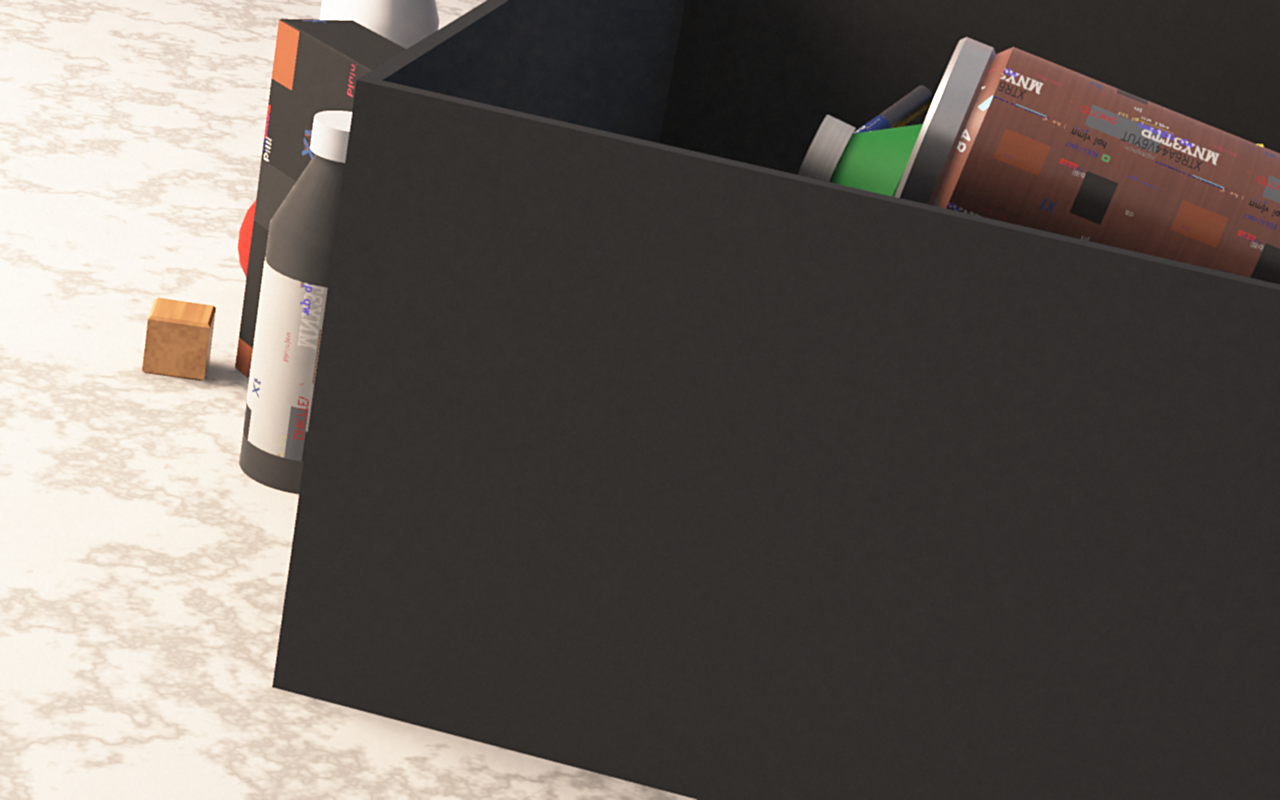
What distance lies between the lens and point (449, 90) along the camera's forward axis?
2.887 feet

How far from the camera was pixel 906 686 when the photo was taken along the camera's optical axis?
2.659ft

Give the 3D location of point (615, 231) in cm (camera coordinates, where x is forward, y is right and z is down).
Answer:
(78.2, -0.8, -5.4)

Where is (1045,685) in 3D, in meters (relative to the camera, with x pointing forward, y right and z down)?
(0.800, 0.132, 0.093)

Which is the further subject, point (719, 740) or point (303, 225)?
point (303, 225)

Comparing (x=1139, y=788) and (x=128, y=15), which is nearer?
(x=1139, y=788)

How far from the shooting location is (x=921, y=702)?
0.811m

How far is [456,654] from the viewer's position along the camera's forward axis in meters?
0.841

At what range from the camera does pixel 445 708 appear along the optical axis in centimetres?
84.9

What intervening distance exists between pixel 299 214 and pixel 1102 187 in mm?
316

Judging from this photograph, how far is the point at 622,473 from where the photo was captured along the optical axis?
0.808 m

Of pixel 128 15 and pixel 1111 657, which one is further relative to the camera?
pixel 128 15

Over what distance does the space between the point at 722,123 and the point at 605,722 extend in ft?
1.976

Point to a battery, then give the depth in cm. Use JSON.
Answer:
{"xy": [901, 111], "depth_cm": 110.4}

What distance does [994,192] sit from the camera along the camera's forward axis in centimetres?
92.1

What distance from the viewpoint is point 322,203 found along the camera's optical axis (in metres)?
0.981

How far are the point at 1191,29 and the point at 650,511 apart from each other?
24.45 inches

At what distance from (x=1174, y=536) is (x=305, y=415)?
0.383 m
